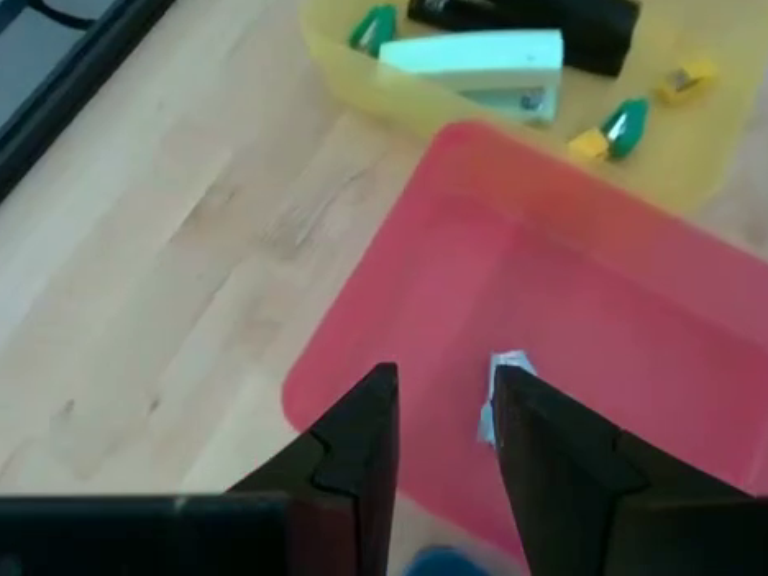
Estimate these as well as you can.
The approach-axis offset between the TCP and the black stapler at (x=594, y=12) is 271 millimeters.
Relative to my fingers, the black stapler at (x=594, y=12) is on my right.
